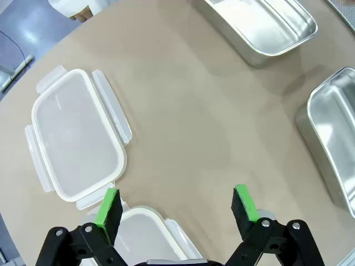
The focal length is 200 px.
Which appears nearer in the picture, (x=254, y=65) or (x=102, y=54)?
(x=254, y=65)

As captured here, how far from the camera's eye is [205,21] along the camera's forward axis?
10.69 inches

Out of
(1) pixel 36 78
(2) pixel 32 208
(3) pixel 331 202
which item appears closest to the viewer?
(3) pixel 331 202

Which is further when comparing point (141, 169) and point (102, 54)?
point (102, 54)

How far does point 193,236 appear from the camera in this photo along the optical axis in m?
0.24

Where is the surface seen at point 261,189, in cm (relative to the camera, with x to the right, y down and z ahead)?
(10.7, 6.9, 23.6)

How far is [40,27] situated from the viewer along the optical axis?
1.39 meters

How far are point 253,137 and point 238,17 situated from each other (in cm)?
18.8

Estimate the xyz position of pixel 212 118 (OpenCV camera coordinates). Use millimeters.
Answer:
(44, -23, 253)

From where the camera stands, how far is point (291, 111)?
0.24 meters

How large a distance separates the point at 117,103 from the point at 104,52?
95 millimetres

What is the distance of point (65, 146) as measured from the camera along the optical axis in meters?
0.27

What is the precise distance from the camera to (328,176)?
20.6cm

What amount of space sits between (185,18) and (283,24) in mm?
157

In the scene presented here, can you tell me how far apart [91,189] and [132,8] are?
0.963ft

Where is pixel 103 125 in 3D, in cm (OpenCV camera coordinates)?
(-9.9, -1.4, 26.1)

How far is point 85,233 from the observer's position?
89 mm

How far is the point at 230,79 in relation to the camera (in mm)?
257

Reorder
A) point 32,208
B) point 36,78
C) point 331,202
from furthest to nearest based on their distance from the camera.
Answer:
point 36,78 > point 32,208 > point 331,202

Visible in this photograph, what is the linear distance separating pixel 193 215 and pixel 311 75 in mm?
264

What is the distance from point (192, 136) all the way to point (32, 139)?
0.26 metres

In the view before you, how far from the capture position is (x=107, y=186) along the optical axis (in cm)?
25.0
